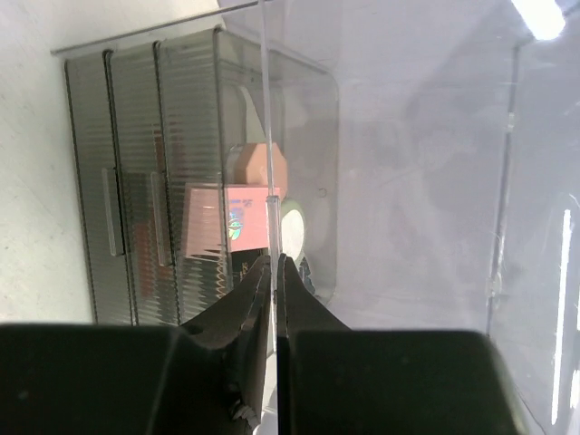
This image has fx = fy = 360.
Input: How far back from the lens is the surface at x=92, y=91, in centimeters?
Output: 27.2cm.
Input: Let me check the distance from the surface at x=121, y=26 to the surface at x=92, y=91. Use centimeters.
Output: 9.5cm.
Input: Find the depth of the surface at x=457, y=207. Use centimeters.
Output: 23.0cm.
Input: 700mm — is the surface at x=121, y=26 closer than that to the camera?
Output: Yes.
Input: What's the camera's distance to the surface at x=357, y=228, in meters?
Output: 0.254m.
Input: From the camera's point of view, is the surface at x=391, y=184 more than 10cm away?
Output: Yes.
